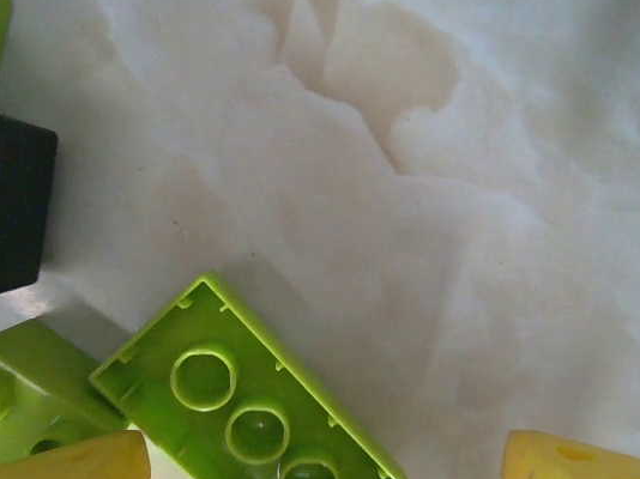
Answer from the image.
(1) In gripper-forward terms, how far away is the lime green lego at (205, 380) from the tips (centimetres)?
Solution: Roughly 0.9 centimeters.
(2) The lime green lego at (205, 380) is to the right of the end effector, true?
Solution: No
